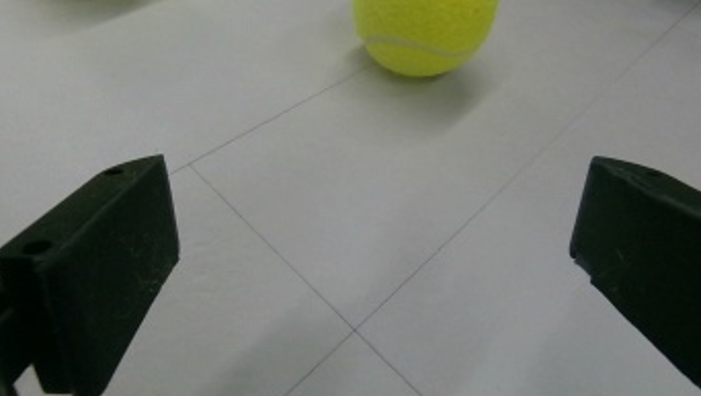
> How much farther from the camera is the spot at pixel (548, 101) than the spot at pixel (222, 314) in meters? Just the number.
0.092
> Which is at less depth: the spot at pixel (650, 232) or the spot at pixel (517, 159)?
spot at pixel (650, 232)
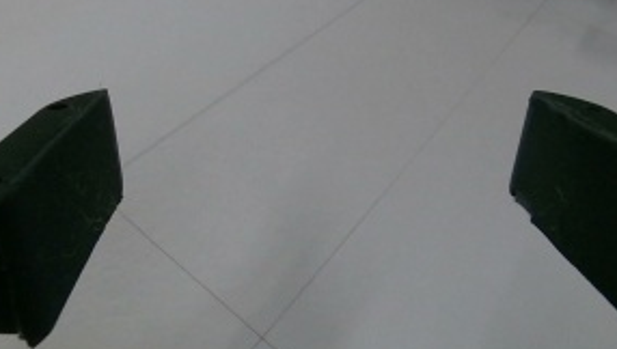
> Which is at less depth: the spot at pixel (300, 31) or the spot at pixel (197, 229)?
spot at pixel (197, 229)
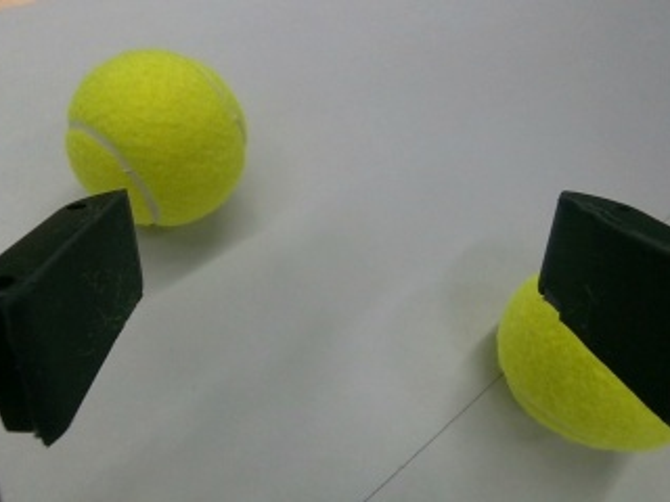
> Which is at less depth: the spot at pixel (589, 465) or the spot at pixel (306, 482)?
spot at pixel (306, 482)
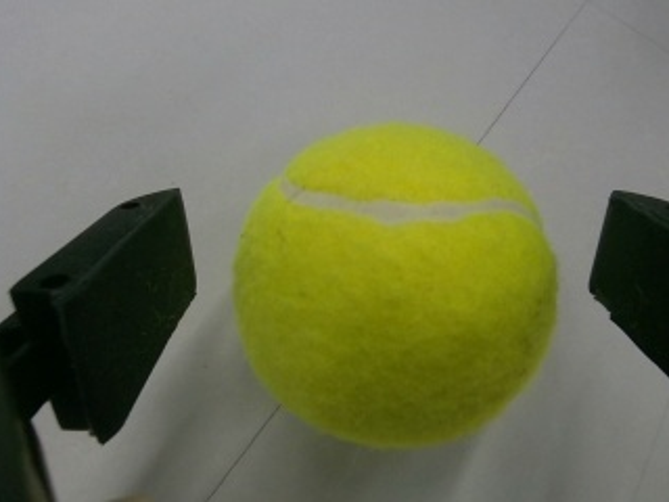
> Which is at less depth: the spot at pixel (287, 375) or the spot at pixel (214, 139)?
spot at pixel (287, 375)
